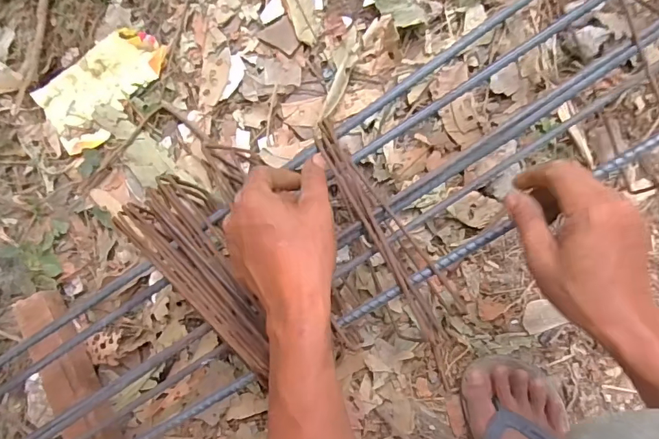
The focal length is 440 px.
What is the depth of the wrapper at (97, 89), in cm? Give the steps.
Opposite edges: (54, 131), (166, 46)
Actual size ~ 19.1 cm
Size in pixels = sqrt((166 - 54)**2 + (131 - 46)**2) = 141 px
Depth = focal length * actual size / size in pixels = 440 * 19.1 / 141 = 59.6 cm
